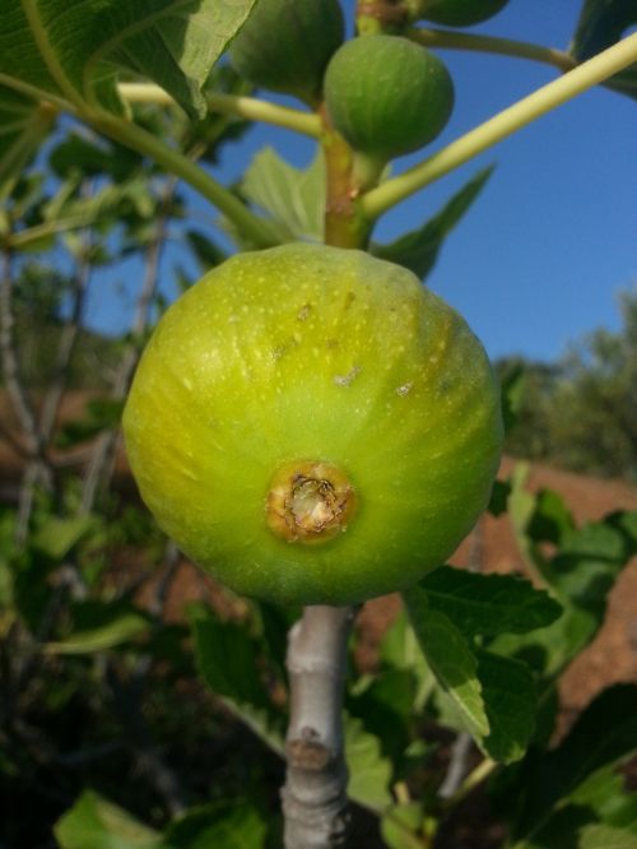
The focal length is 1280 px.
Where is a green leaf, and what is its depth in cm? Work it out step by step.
Location: (475, 669)
Edge pixels: (437, 570), (516, 759)
Span in pixels = √((516 - 437)² + (759 - 570)²) = 205 px
True span ≈ 3.7 cm
Depth = focal length · true span / span in pixels = 1280 · 3.7 / 205 = 23.1 cm
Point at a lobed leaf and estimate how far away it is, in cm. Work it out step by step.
Location: (488, 602)
Edge pixels: (419, 588), (559, 615)
Span in pixels = √((559 - 419)² + (615 - 588)²) = 143 px
True span ≈ 2.7 cm
Depth = focal length · true span / span in pixels = 1280 · 2.7 / 143 = 24.2 cm
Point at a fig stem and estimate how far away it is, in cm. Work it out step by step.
Location: (229, 106)
Edge pixels: (117, 86), (319, 124)
Span in pixels = √((319 - 117)² + (124 - 86)²) = 206 px
True span ≈ 4.1 cm
Depth = focal length · true span / span in pixels = 1280 · 4.1 / 206 = 25.5 cm
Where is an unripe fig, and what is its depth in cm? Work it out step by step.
Location: (312, 426)
Edge pixels: (136, 372), (493, 477)
Span in pixels = √((493 - 136)² + (477 - 372)²) = 372 px
True span ≈ 5.7 cm
Depth = focal length · true span / span in pixels = 1280 · 5.7 / 372 = 19.6 cm
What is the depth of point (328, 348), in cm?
19.2
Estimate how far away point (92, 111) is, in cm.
24.4
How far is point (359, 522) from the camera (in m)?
0.20
